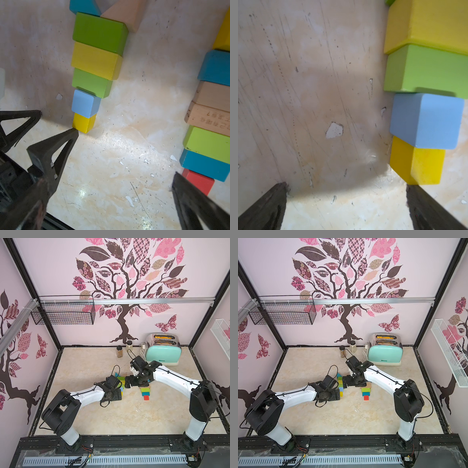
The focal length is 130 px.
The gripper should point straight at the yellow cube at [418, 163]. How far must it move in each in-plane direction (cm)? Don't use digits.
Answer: right five centimetres / up two centimetres
